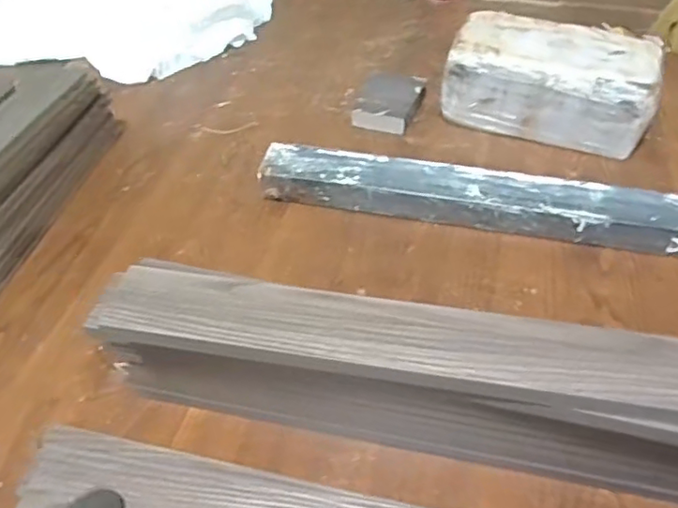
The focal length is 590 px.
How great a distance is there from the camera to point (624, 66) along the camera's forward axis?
2.150ft

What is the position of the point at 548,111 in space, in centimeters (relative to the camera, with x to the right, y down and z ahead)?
(24.3, -16.6, 69.4)

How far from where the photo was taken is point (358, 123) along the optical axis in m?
0.75

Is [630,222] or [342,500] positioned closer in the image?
[342,500]

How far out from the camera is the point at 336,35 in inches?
37.77

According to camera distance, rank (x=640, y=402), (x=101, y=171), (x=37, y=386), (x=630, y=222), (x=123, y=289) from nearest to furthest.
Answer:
(x=640, y=402) → (x=123, y=289) → (x=37, y=386) → (x=630, y=222) → (x=101, y=171)

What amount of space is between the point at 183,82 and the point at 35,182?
0.31 m

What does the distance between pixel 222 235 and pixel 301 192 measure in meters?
0.10

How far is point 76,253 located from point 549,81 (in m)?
0.55

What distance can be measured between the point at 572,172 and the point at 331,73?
0.37 m

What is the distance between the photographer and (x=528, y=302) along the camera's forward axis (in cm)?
55.2

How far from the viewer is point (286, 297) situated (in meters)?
0.38

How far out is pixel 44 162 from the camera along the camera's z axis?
24.21 inches

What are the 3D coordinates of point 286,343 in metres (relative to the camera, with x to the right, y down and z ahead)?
(-0.032, 0.054, 0.358)

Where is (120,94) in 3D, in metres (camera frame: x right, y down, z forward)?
(-0.301, -0.220, 0.830)

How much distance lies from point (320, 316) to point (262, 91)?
54.5 cm

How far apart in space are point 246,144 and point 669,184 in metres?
0.50

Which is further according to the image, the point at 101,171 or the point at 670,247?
the point at 101,171

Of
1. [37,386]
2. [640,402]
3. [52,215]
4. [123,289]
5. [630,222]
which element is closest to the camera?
[640,402]

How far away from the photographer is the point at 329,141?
2.428 ft

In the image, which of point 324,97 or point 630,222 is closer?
point 630,222

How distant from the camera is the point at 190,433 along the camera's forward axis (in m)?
0.47

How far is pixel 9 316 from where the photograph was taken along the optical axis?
0.56 meters
